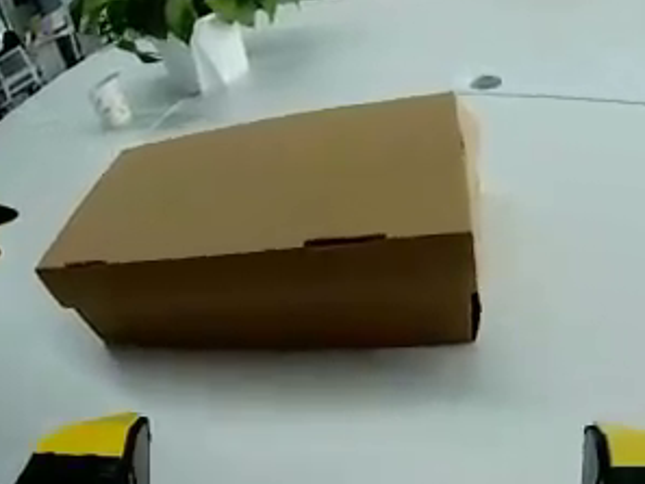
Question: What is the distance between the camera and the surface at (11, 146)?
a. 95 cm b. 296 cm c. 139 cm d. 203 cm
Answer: a. 95 cm

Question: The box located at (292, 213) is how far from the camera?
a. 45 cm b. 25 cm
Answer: b. 25 cm

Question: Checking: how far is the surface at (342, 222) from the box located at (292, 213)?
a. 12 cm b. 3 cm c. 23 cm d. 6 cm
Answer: b. 3 cm

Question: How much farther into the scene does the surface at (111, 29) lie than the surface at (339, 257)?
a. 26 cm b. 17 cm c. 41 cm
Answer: c. 41 cm

